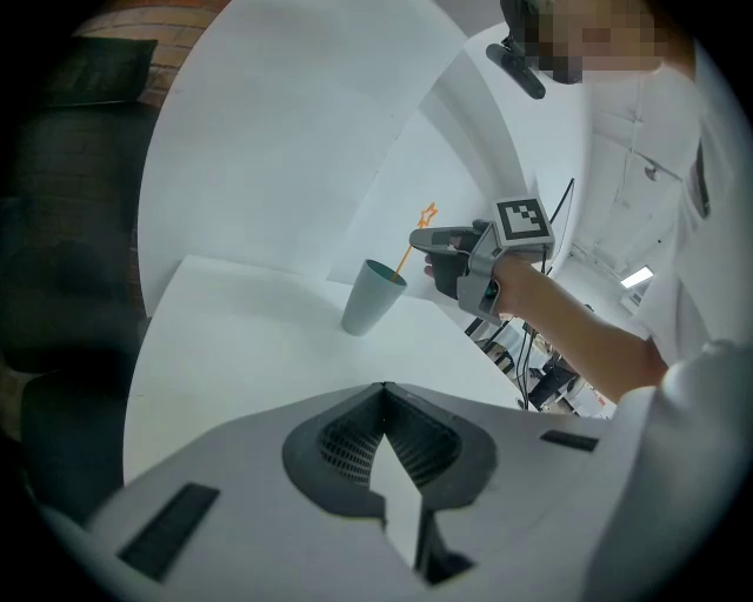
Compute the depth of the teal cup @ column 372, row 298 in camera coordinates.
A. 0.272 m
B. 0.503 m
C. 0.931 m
A
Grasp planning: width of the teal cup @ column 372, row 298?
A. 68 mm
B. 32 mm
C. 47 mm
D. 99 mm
A
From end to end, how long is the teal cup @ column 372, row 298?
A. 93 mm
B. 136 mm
B
